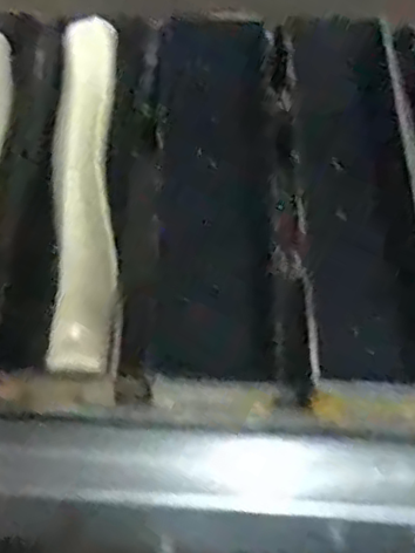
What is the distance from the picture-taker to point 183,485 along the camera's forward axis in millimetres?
538

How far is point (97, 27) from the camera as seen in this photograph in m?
0.689

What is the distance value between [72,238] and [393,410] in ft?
0.873

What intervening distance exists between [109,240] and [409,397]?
24.8 centimetres

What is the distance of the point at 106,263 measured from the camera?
1.891 ft

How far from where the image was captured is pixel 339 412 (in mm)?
538

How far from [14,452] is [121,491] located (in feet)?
0.273

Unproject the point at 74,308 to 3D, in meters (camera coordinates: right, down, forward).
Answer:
(-0.099, 0.024, 0.544)

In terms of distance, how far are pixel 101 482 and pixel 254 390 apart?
130 mm

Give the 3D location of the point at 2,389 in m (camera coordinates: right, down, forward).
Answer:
(-0.147, 0.082, 0.524)

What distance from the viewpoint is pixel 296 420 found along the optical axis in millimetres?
538

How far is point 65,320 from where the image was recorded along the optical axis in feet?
1.764

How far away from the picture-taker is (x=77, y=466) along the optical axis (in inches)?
21.28

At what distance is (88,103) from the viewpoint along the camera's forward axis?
0.674 metres

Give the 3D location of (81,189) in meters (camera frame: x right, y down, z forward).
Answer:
(-0.105, -0.072, 0.609)

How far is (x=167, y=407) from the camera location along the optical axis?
527 millimetres
